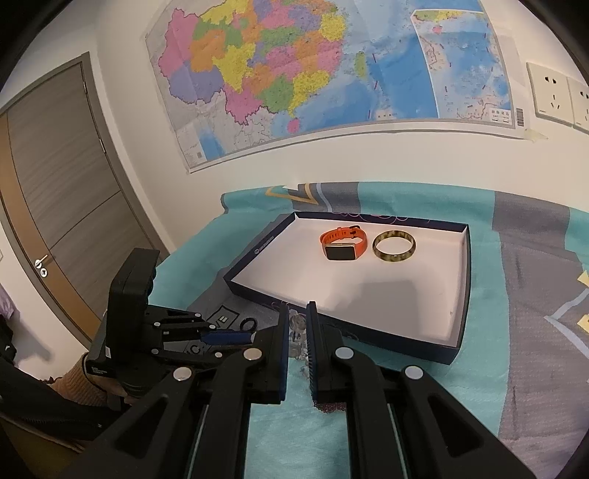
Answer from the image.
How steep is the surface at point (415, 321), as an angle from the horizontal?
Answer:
0°
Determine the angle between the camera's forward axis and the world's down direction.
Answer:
60°
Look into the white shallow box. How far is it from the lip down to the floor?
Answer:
2.8 centimetres
